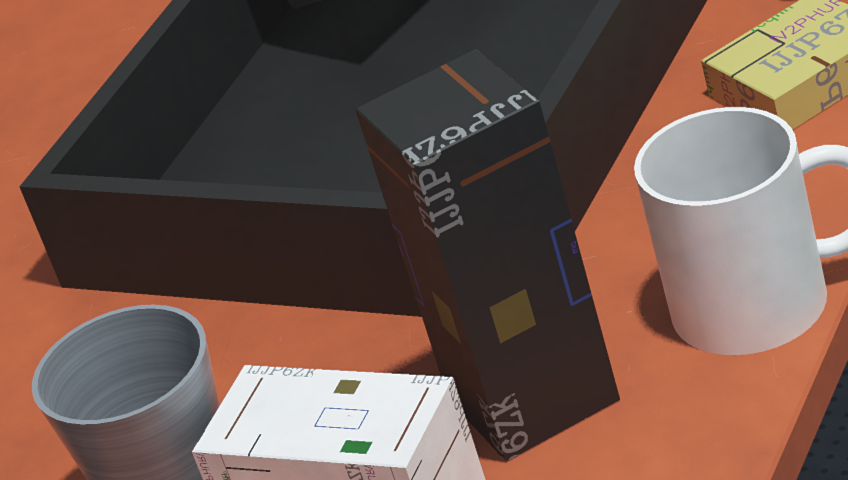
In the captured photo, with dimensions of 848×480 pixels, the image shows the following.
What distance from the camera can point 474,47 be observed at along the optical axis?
1.640 metres

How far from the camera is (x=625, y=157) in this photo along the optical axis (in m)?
1.510

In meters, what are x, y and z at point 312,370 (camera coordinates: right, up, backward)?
(-0.055, -0.065, -1.299)

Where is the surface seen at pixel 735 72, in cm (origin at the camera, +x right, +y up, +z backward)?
(17.8, 9.6, -150.2)

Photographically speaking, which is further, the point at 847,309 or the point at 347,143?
the point at 347,143

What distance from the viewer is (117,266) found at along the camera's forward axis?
59.65 inches

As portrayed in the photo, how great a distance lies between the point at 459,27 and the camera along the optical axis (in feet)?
5.458

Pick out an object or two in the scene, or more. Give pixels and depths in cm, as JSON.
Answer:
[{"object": "box", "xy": [491, 250], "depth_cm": 125.9}]

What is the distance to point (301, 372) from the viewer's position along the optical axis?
1.300m

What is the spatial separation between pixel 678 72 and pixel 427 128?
1.199 ft

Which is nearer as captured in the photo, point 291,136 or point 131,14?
point 291,136

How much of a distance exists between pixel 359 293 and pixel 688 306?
0.658 ft

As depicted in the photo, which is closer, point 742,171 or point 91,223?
point 742,171

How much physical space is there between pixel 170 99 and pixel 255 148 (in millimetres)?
61

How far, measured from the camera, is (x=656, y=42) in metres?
1.554

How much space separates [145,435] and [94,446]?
26 millimetres

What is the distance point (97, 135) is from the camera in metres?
1.548

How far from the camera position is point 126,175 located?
62.12 inches
